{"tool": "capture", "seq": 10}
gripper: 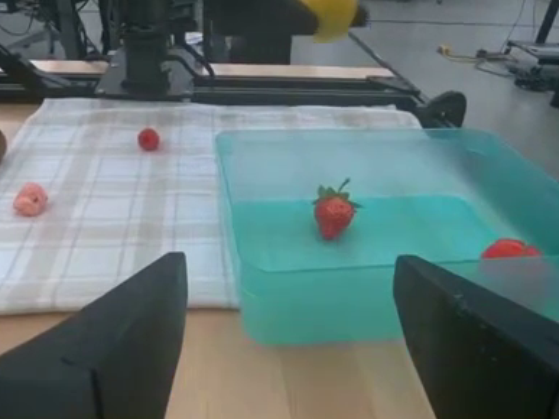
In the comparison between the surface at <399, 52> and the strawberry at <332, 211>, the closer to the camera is the strawberry at <332, 211>.
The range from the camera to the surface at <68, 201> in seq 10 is 40.8 centimetres.
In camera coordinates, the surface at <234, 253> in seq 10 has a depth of 31.2 centimetres.
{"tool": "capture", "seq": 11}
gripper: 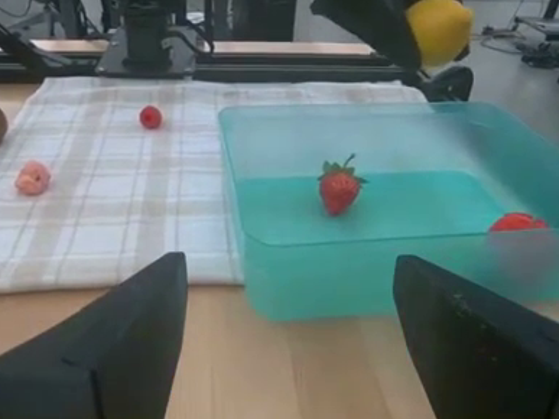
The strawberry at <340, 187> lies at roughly 38.2 centimetres from the camera.
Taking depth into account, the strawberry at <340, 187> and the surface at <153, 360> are 31.2 centimetres apart.
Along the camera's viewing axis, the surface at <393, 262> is 27.5 centimetres out.
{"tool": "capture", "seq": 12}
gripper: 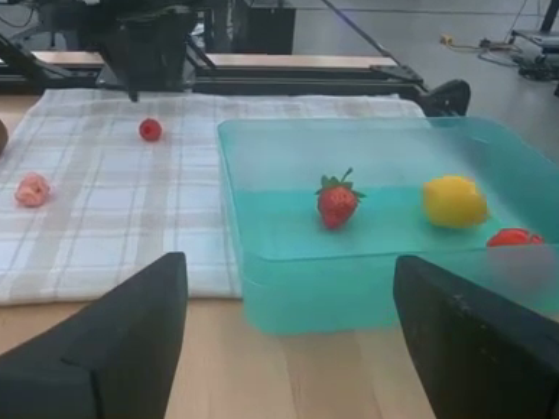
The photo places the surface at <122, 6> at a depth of 40.9 centimetres.
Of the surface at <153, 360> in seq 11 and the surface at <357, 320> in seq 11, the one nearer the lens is the surface at <153, 360> in seq 11.
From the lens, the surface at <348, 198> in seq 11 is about 38.4 centimetres away.
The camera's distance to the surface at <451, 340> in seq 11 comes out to 8.4 centimetres.
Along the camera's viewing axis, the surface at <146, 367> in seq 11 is 7.7 centimetres out.
